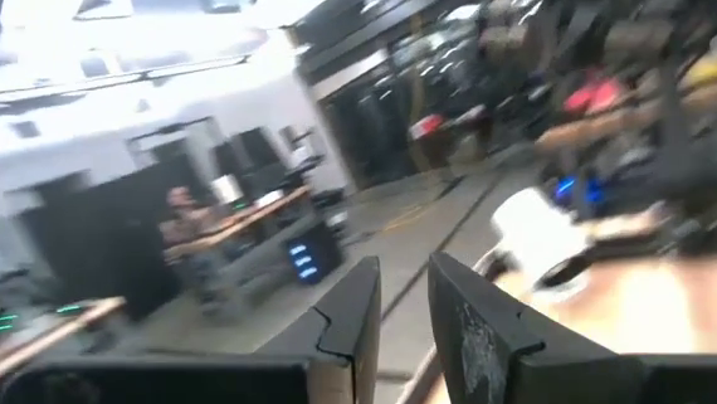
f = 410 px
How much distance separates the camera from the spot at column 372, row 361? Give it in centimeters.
It's 7.5 cm away.
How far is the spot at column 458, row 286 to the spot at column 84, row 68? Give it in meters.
They're about 5.285 m apart.
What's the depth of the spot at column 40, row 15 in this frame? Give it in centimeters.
The spot at column 40, row 15 sits about 354.1 cm away.
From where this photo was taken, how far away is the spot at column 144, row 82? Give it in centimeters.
Around 469.4 cm.
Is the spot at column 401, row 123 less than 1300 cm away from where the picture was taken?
yep
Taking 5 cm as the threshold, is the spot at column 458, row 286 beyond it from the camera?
yep
